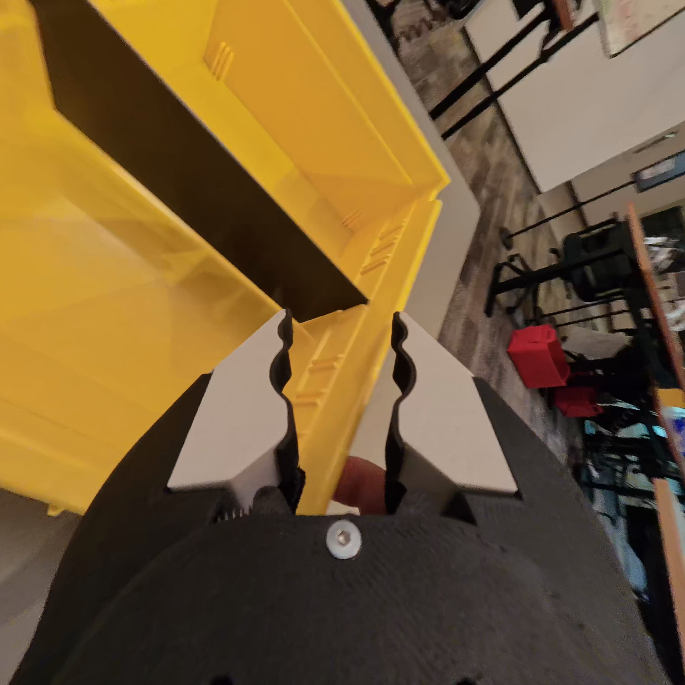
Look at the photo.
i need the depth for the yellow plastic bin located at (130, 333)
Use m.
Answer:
approximately 0.166 m
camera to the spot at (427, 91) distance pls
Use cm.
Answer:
approximately 226.2 cm
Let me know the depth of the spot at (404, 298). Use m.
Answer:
approximately 0.171 m
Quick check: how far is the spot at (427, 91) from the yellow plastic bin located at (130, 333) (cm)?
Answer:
approximately 298.1 cm
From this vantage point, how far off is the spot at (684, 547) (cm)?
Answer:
approximately 83.9 cm
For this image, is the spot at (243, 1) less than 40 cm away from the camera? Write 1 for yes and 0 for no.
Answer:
1
